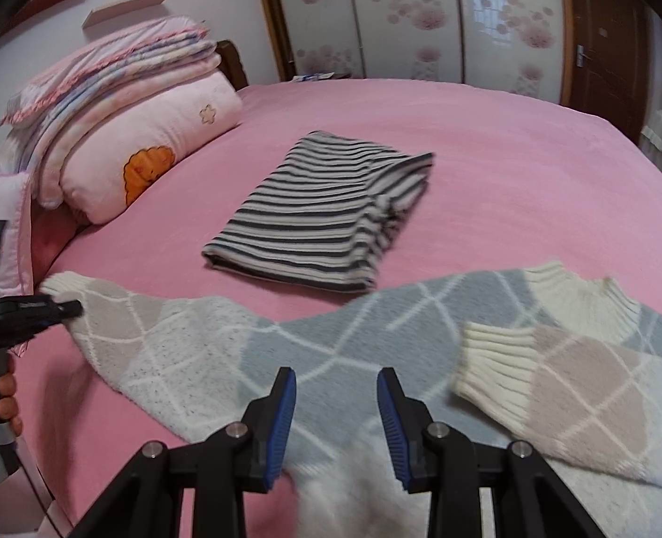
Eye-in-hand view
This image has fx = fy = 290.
Question: distance from camera to the surface at (545, 342)?
Answer: 18.5 centimeters.

Question: Is the surface at (290, 290) less than 40 centimeters away from where the picture was taken? True or false?
Answer: True.

Question: Based on this photo, what's the distance between the surface at (227, 142) and the surface at (185, 387)?
Answer: 71.4 centimeters.

Question: I need the depth offset of the surface at (197, 180) relative to the surface at (313, 357), please.
Answer: 34.7 centimeters.

Question: More than 40 centimeters between the camera and the surface at (145, 194)? True or false?
Answer: True.

Question: Does the camera see the surface at (185, 387) at a greater distance than the surface at (227, 142)? True or false?
Answer: False.

